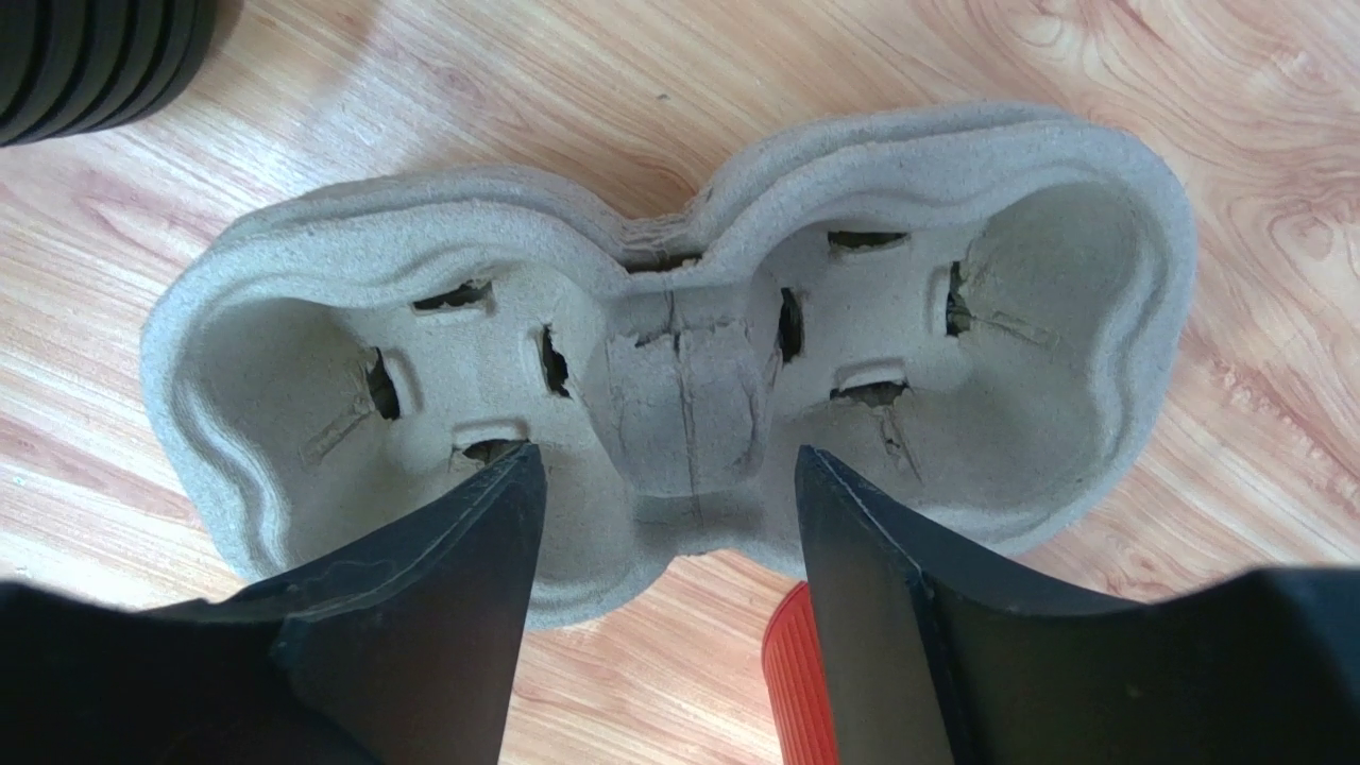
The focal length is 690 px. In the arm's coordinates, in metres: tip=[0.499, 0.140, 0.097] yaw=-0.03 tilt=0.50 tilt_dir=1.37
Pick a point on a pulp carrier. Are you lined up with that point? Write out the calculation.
Pulp carrier: pixel (670, 383)
Where the gripper would land: (668, 458)
Offset right in the picture ≈ 0.000 m
Offset up in the picture ≈ 0.022 m
Picture right, in the arm's axes = (cos(yaw), sin(yaw)) = (cos(-0.03), sin(-0.03)) = (1.000, -0.030)
Picture up, in the arm's axes = (-sin(yaw), cos(yaw)) = (0.030, 1.000)
Move = offset right · picture right + offset up · picture up = 0.000 · (1.000, -0.030) + 0.022 · (0.030, 1.000) = (0.001, 0.022) m
New position = tip + move = (0.499, 0.140) + (0.001, 0.022) = (0.500, 0.162) m
Distance to move = √(0.001² + 0.022²) = 0.022 m
Lined up (within 0.02 m)? 0.022 ≥ 0.02, so no
